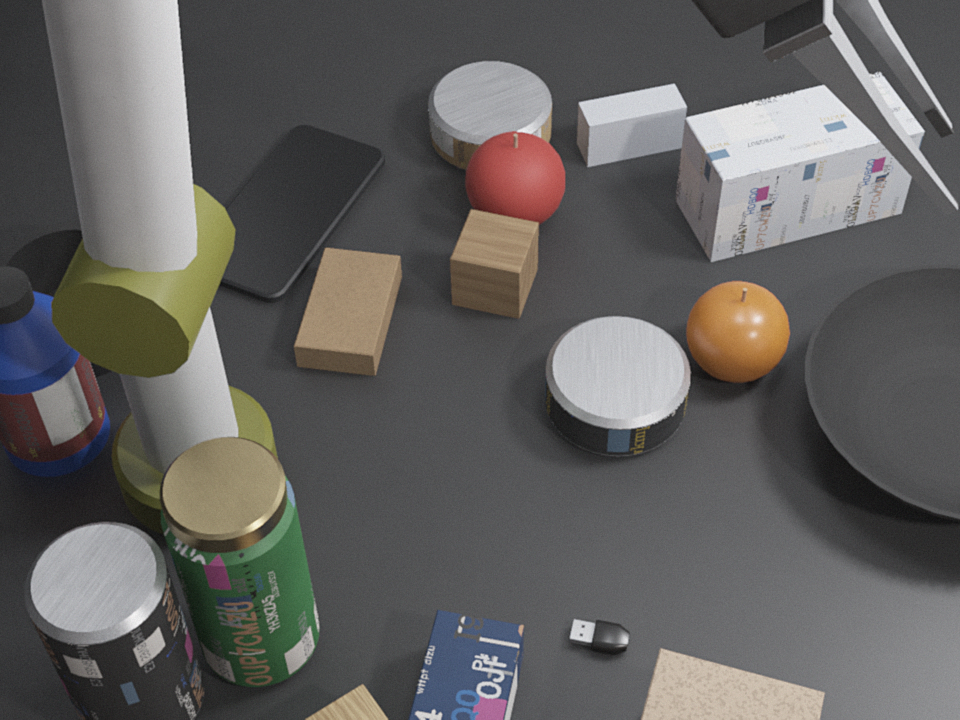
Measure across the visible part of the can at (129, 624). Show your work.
Physical size: about 6.4 cm
Edges: (47, 652), (180, 608)
Apparent size = sqrt((180 - 47)^2 + (652 - 608)^2) = 140 px
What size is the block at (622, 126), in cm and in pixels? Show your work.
Physical size: about 7.5 cm
Edges: (577, 135), (685, 114)
Apparent size = sqrt((685 - 577)^2 + (135 - 114)^2) = 110 px
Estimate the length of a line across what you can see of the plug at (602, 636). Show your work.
Physical size: about 3.0 cm
Edges: (571, 630), (627, 641)
Apparent size = sqrt((627 - 571)^2 + (641 - 630)^2) = 57 px
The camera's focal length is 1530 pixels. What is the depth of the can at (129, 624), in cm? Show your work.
Depth = focal length * physical size / apparent size = 1530 * 6.4 / 140 = 69.9 cm
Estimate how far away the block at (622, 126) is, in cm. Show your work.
Depth = focal length * physical size / apparent size = 1530 * 7.5 / 110 = 104.3 cm
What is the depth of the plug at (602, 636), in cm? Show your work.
Depth = focal length * physical size / apparent size = 1530 * 3.0 / 57 = 80.5 cm
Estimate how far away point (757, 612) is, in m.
0.83
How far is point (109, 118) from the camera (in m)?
0.64
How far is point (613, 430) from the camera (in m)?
0.88
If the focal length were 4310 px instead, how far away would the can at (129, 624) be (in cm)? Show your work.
Depth = focal length * physical size / apparent size = 4310 * 6.4 / 140 = 197.0 cm
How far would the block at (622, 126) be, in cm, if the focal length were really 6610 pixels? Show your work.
Depth = focal length * physical size / apparent size = 6610 * 7.5 / 110 = 450.7 cm
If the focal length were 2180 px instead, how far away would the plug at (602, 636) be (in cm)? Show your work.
Depth = focal length * physical size / apparent size = 2180 * 3.0 / 57 = 114.7 cm
